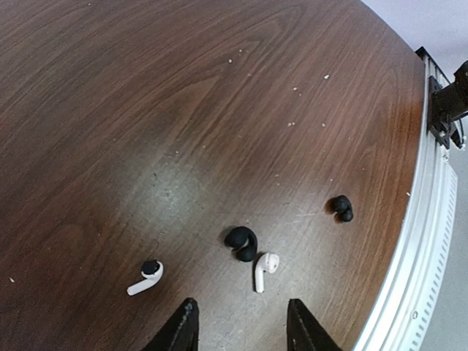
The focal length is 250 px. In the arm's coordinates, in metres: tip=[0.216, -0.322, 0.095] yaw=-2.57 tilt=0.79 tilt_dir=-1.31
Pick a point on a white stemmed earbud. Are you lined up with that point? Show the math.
White stemmed earbud: pixel (265, 269)
Where the gripper would land, going straight down: (208, 289)
Error right in the image ≈ 0.042 m
Error up in the image ≈ 0.015 m
Image right, in the arm's axes = (cos(yaw), sin(yaw)) = (cos(-2.57), sin(-2.57)) = (-0.841, -0.541)
Image up, in the arm's axes = (-sin(yaw), cos(yaw)) = (0.541, -0.841)
Move = error right × image right + error up × image up = 0.042 × (-0.841, -0.541) + 0.015 × (0.541, -0.841) = (-0.027, -0.035) m
New position = tip + move = (0.216, -0.322) + (-0.027, -0.035) = (0.189, -0.357) m
Length of the move = √((-0.027)² + (-0.035)²) = 0.044 m
Lined up (within 0.02 m)? 0.044 ≥ 0.02, so no
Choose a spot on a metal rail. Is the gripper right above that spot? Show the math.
Metal rail: pixel (417, 241)
Where the gripper would land, going straight down: (208, 289)
Error right in the image ≈ 0.264 m
Error up in the image ≈ 0.031 m
Image right, in the arm's axes = (cos(yaw), sin(yaw)) = (cos(-2.57), sin(-2.57)) = (-0.841, -0.541)
Image up, in the arm's axes = (-sin(yaw), cos(yaw)) = (0.541, -0.841)
Move = error right × image right + error up × image up = 0.264 × (-0.841, -0.541) + 0.031 × (0.541, -0.841) = (-0.205, -0.169) m
New position = tip + move = (0.216, -0.322) + (-0.205, -0.169) = (0.011, -0.491) m
Length of the move = √((-0.205)² + (-0.169)²) = 0.266 m
Lined up (within 0.02 m)? 0.266 ≥ 0.02, so no
